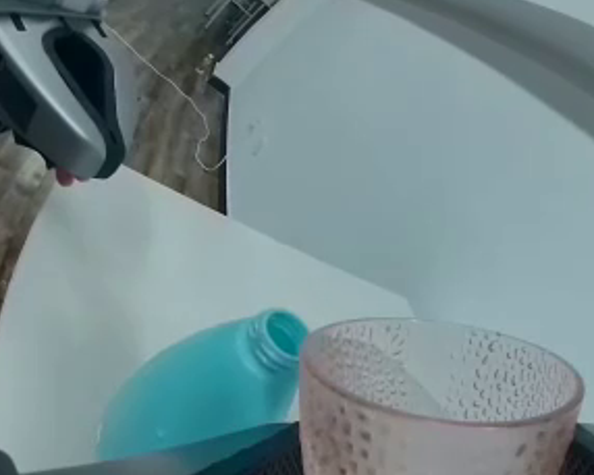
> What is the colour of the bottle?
Teal, or blue-green.
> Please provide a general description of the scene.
A teal bottle with an open mouth and a pale pink cup with a dimpled surface appear in the foreground, in front of a white surface. A grey and black device is visible at the upper left. Behind it, a white cable lies on a wood-patterned floor.
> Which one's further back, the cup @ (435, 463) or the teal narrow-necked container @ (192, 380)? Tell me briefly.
The teal narrow-necked container sits farther back.
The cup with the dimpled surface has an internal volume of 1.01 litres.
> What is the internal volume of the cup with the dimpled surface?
The internal volume of the cup is 1.01 litres.
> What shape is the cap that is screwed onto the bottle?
The bottle has no cap; its mouth is open.
